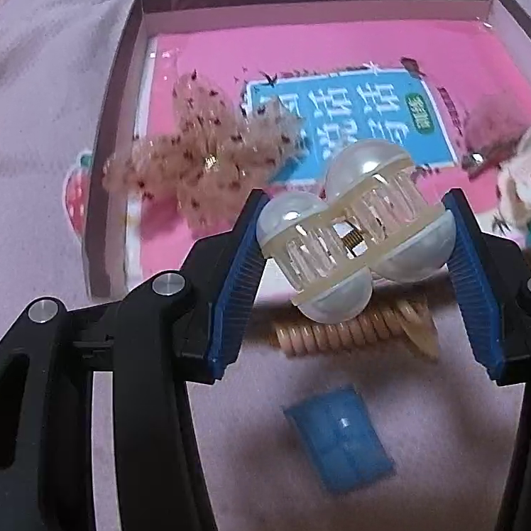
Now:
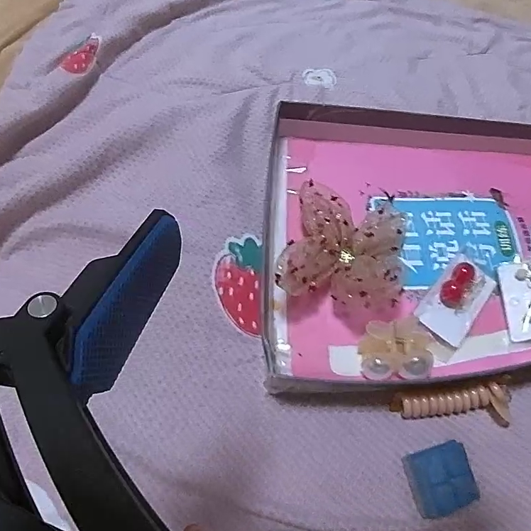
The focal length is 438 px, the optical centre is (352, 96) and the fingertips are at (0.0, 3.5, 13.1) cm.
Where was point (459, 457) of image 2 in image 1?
[355, 413]
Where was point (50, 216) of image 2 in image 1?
out of view
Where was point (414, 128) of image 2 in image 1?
[299, 0]
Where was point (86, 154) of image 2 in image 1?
out of view
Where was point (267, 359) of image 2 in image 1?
[91, 283]
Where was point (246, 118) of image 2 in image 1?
[114, 23]
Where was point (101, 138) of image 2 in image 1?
out of view
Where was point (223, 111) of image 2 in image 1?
[85, 19]
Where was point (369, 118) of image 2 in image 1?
out of view
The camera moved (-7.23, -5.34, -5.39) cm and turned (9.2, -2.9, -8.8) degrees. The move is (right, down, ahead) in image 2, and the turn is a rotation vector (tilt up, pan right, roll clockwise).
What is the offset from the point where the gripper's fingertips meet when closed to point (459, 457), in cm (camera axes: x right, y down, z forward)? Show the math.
Match in image 1: (355, 413)
Lens distortion: too large to triangulate
Depth ≈ 17.3 cm
Right of the camera ≈ 5.8 cm
Down from the camera ≈ 19.7 cm
From the fingertips = (right, down, depth) - fingertips = (5.8, 19.7, 17.3) - (0.0, 3.5, 13.1) = (5.8, 16.2, 4.2) cm
Would the fingertips close on that exact spot? no
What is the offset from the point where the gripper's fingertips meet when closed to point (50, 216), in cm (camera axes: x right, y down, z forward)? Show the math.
Match in image 1: out of view, so can't triangulate
Depth ≈ 24.9 cm
Right of the camera ≈ -21.5 cm
Down from the camera ≈ 8.6 cm
From the fingertips = (right, down, depth) - fingertips = (-21.5, 8.6, 24.9) - (0.0, 3.5, 13.1) = (-21.5, 5.1, 11.8) cm
Would the fingertips close on that exact spot? no
